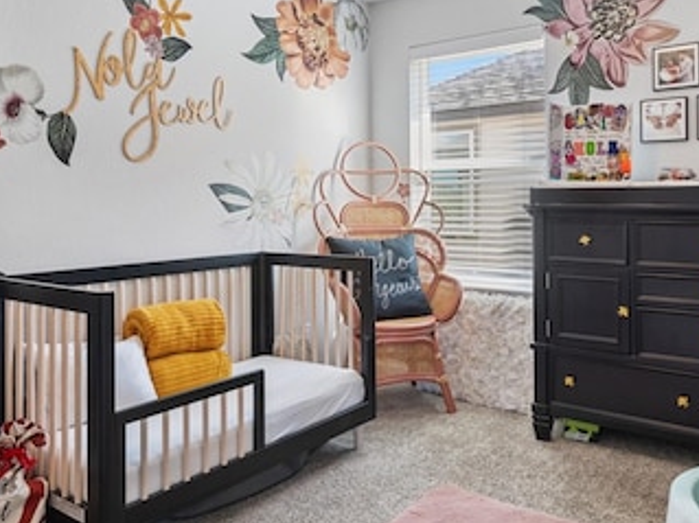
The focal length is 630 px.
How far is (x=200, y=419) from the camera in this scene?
229 cm

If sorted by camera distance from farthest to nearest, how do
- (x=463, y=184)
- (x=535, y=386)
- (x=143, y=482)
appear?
(x=463, y=184), (x=535, y=386), (x=143, y=482)

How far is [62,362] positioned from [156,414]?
0.35 meters

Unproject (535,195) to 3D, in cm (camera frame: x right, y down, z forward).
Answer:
(90, -33, 300)

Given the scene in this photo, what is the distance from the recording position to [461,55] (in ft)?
12.5

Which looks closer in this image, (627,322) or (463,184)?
(627,322)

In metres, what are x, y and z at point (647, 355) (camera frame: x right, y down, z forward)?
(1.30, 0.40, 2.75)

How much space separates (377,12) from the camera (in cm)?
414

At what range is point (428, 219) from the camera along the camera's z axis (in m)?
4.09

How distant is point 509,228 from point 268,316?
4.97 feet

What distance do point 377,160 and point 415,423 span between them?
5.80 ft

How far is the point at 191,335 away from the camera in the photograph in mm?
2534

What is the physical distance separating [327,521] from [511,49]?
2.74 metres

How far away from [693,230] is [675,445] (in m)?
1.04

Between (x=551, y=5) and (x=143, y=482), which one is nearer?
(x=143, y=482)

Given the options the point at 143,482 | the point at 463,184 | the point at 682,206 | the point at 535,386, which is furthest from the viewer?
the point at 463,184

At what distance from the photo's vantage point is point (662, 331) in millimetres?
2709

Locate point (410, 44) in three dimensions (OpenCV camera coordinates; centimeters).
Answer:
(41, -143, 400)

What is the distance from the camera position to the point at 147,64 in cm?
283

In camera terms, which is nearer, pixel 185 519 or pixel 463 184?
pixel 185 519

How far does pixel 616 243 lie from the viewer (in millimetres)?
2784

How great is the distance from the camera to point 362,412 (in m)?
2.95

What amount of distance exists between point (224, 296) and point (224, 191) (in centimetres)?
54
